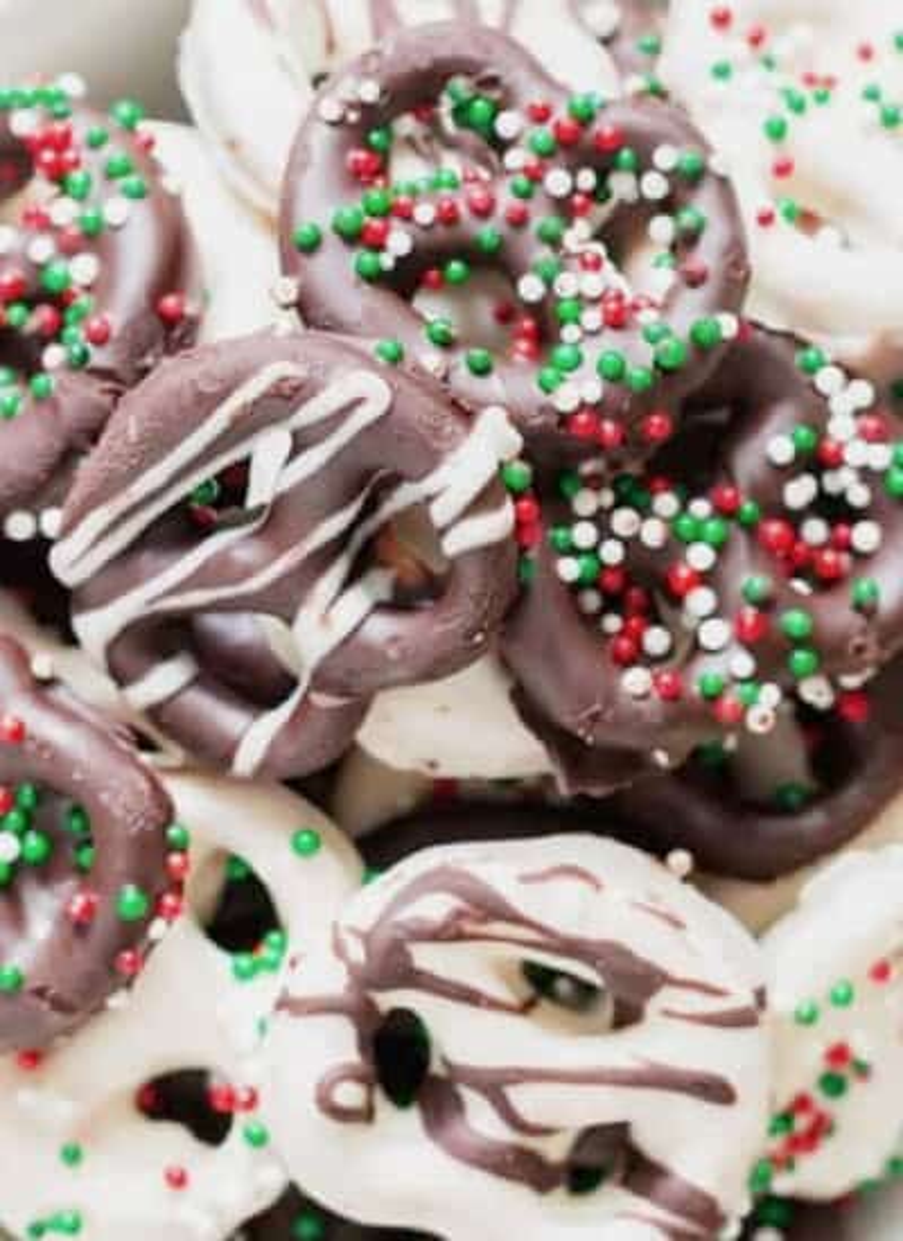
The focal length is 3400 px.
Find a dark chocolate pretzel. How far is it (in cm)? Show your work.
Location: (283, 544)
Edges: (84, 644), (513, 432)
Size in pixels = √((513 − 84)² + (644 − 432)²) = 479 px
Real size ≈ 4.9 cm
Depth = focal length × real size ÷ size in pixels = 3400 × 4.9 ÷ 479 = 34.8 cm
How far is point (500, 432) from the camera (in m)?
0.345
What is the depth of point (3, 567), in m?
0.378
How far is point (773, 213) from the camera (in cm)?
37.3
